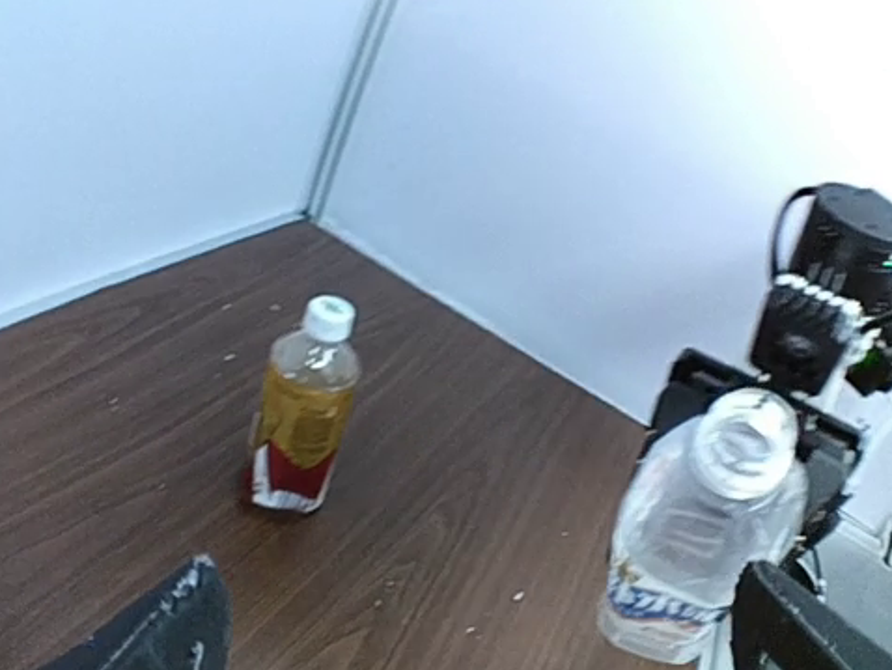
Operator: Turn the image a quarter turn counterclockwise. Which of the bottle at <715, 493> or the white cap at <331, 316> would then be further left?
Robot: The white cap
Operator: Suppose a cable pulls the white cap at <331, 316> and the bottle at <715, 493> toward the lens at the same speed. Does the bottle at <715, 493> arrive first?
Robot: Yes
Operator: If the white cap at <331, 316> were picked up and set down right beside the bottle at <715, 493>, would it have moved mostly away from the camera or toward the camera?
Robot: Toward the camera
Operator: Which of the image's two halves, left or right, should you print if you want the bottle at <715, 493> out of the print?
Robot: Left
